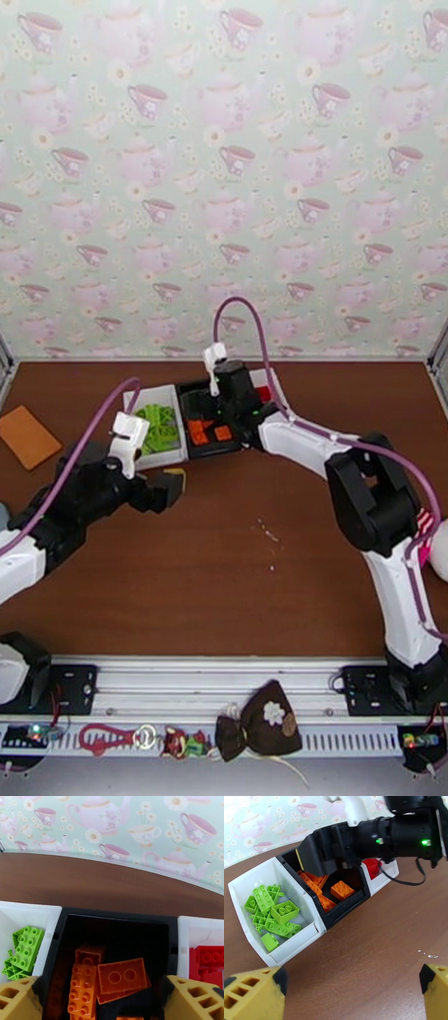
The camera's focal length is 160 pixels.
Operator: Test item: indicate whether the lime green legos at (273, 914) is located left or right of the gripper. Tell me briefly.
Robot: Left for the lime green legos at (273, 914).
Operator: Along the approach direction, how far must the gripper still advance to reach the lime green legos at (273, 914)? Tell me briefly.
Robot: Roughly 163 mm ahead of the tips.
